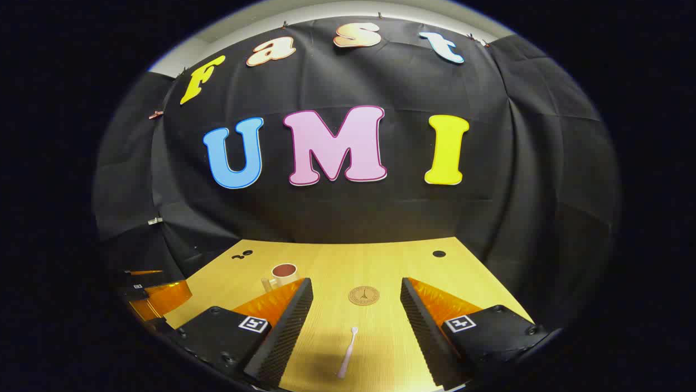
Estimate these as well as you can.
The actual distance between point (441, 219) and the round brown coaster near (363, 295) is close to 48.8 centimeters.
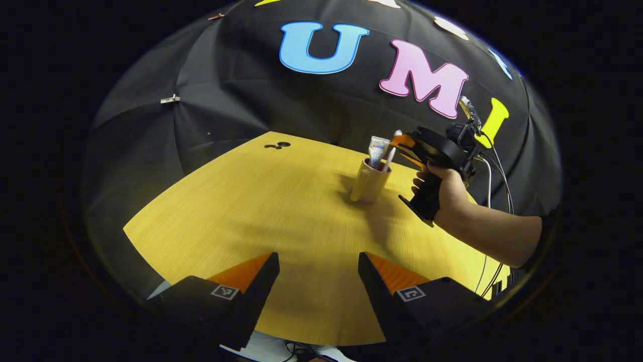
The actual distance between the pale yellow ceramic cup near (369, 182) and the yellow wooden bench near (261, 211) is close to 24.7 centimeters.
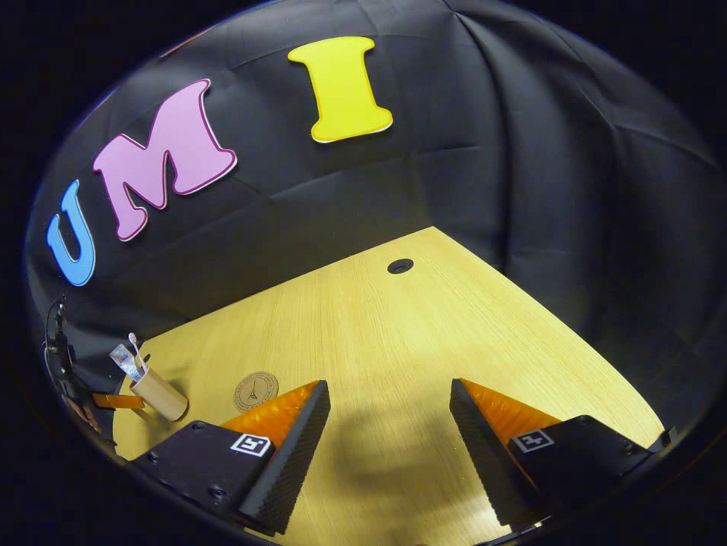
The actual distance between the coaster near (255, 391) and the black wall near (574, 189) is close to 76.0 centimeters.
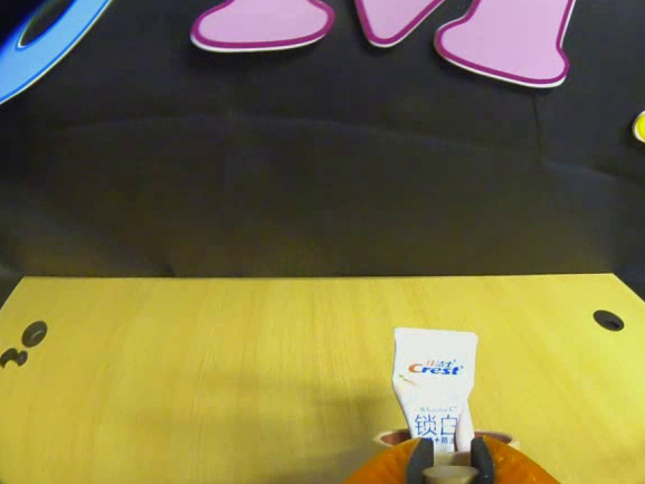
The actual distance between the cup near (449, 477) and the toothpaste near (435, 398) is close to 5.3 centimeters.
